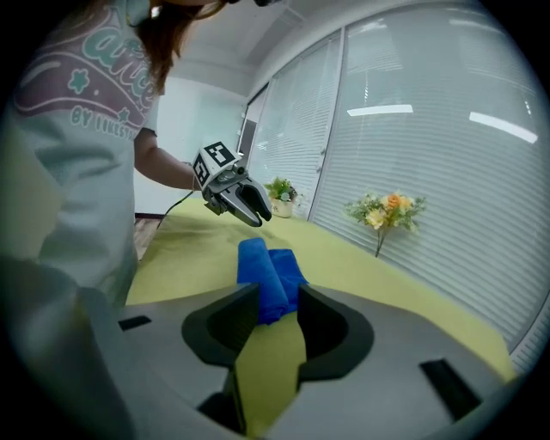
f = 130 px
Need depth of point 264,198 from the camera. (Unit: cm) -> 29.2 centimetres
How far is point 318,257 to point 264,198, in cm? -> 19.6 centimetres
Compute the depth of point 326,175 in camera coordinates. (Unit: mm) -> 618 millimetres
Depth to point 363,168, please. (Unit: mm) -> 459 millimetres
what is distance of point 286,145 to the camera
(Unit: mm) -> 901 millimetres
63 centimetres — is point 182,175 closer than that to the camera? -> yes
